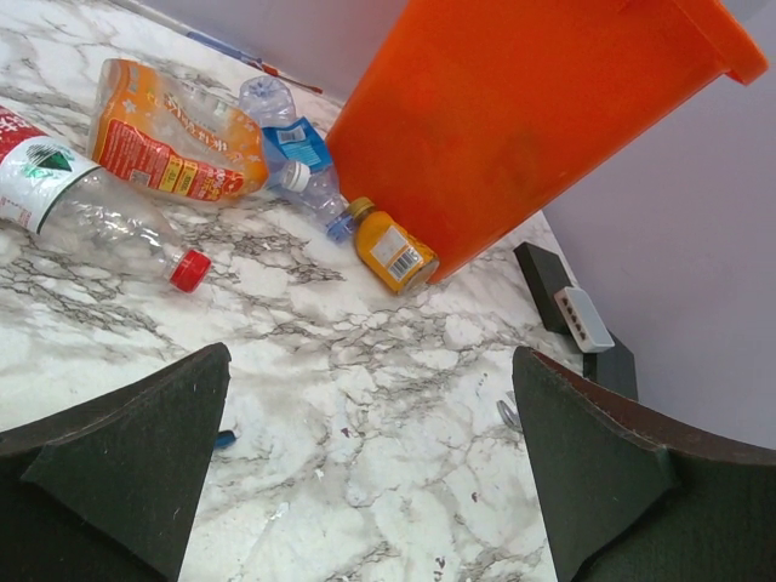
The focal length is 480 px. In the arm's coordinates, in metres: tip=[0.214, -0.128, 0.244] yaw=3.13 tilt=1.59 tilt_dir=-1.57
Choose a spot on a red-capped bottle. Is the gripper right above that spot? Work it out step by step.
Red-capped bottle: pixel (91, 209)
Where the gripper would land: (160, 529)
Error right in the image ≈ -0.115 m
Error up in the image ≈ 0.173 m
Image right, in the arm's axes = (cos(yaw), sin(yaw)) = (cos(3.13), sin(3.13)) = (-1.000, 0.012)
Image up, in the arm's axes = (-sin(yaw), cos(yaw)) = (-0.012, -1.000)
Move = error right × image right + error up × image up = -0.115 × (-1.000, 0.012) + 0.173 × (-0.012, -1.000) = (0.113, -0.174) m
New position = tip + move = (0.214, -0.128) + (0.113, -0.174) = (0.327, -0.302) m
Length of the move = √(0.113² + (-0.174)²) = 0.207 m
Lined up (within 0.02 m)? 0.207 ≥ 0.02, so no
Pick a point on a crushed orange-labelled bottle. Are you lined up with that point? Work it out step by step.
Crushed orange-labelled bottle: pixel (170, 140)
Where the gripper would land: (160, 529)
Error right in the image ≈ -0.094 m (measured parallel to the ground, though from here the point appears right of the landing spot)
Error up in the image ≈ 0.271 m
Image right, in the arm's axes = (cos(yaw), sin(yaw)) = (cos(3.13), sin(3.13)) = (-1.000, 0.012)
Image up, in the arm's axes = (-sin(yaw), cos(yaw)) = (-0.012, -1.000)
Move = error right × image right + error up × image up = -0.094 × (-1.000, 0.012) + 0.271 × (-0.012, -1.000) = (0.091, -0.272) m
New position = tip + move = (0.214, -0.128) + (0.091, -0.272) = (0.305, -0.400) m
Length of the move = √(0.091² + (-0.272)²) = 0.287 m
Lined up (within 0.02 m)? 0.287 ≥ 0.02, so no
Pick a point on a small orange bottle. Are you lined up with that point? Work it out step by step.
Small orange bottle: pixel (391, 250)
Where the gripper would land: (160, 529)
Error right in the image ≈ 0.141 m
Error up in the image ≈ 0.296 m
Image right, in the arm's axes = (cos(yaw), sin(yaw)) = (cos(3.13), sin(3.13)) = (-1.000, 0.012)
Image up, in the arm's axes = (-sin(yaw), cos(yaw)) = (-0.012, -1.000)
Move = error right × image right + error up × image up = 0.141 × (-1.000, 0.012) + 0.296 × (-0.012, -1.000) = (-0.145, -0.294) m
New position = tip + move = (0.214, -0.128) + (-0.145, -0.294) = (0.069, -0.422) m
Length of the move = √((-0.145)² + (-0.294)²) = 0.328 m
Lined up (within 0.02 m)? 0.328 ≥ 0.02, so no
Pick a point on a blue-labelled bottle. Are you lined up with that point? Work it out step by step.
Blue-labelled bottle: pixel (297, 146)
Where the gripper would land: (160, 529)
Error right in the image ≈ 0.017 m
Error up in the image ≈ 0.399 m
Image right, in the arm's axes = (cos(yaw), sin(yaw)) = (cos(3.13), sin(3.13)) = (-1.000, 0.012)
Image up, in the arm's axes = (-sin(yaw), cos(yaw)) = (-0.012, -1.000)
Move = error right × image right + error up × image up = 0.017 × (-1.000, 0.012) + 0.399 × (-0.012, -1.000) = (-0.022, -0.399) m
New position = tip + move = (0.214, -0.128) + (-0.022, -0.399) = (0.192, -0.527) m
Length of the move = √((-0.022)² + (-0.399)²) = 0.400 m
Lined up (within 0.02 m)? 0.400 ≥ 0.02, so no
